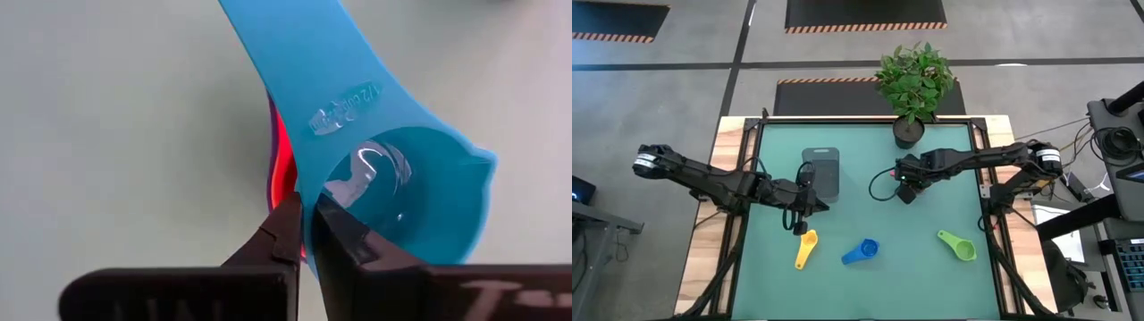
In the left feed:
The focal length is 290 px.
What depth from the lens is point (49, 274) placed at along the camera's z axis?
0.604 ft

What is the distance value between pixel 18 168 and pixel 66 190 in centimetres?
3.0

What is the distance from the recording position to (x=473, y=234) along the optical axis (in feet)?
0.36

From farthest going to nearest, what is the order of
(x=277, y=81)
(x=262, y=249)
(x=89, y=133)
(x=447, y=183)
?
(x=89, y=133) > (x=447, y=183) > (x=277, y=81) > (x=262, y=249)

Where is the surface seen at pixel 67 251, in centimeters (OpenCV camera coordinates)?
(-13.7, 5.9, 18.4)

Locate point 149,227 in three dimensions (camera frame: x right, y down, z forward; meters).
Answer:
(-0.086, 0.044, 0.187)

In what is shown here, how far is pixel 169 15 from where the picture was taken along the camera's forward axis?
0.582 ft

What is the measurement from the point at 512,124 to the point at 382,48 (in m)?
0.11

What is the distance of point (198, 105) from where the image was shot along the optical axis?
18.3cm

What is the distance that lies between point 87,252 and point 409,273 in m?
0.21

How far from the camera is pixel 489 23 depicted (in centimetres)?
19.5

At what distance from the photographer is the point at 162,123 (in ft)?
0.60

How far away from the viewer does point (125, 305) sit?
3.6cm

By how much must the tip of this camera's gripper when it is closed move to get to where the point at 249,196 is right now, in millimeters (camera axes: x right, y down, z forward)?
(-32, 5, 81)

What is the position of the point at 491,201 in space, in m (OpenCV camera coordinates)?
(0.148, 0.030, 0.205)

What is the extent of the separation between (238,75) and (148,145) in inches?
2.84

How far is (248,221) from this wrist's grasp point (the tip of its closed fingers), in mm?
92

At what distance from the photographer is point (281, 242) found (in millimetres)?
68

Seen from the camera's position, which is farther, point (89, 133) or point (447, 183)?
point (89, 133)

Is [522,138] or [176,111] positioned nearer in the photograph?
[176,111]

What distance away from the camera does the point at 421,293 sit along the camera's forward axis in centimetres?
3.8

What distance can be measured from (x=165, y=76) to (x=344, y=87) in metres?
0.13

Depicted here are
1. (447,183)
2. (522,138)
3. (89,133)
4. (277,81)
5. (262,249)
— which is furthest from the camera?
(522,138)

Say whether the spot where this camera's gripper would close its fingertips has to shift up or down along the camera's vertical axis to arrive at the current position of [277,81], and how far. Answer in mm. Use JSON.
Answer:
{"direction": "up", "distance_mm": 43}

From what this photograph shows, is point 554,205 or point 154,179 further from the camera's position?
point 554,205

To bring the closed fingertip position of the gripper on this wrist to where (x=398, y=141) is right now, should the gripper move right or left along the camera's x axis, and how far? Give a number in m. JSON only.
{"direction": "right", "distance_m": 0.040}

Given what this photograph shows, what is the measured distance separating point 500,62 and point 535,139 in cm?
6.1
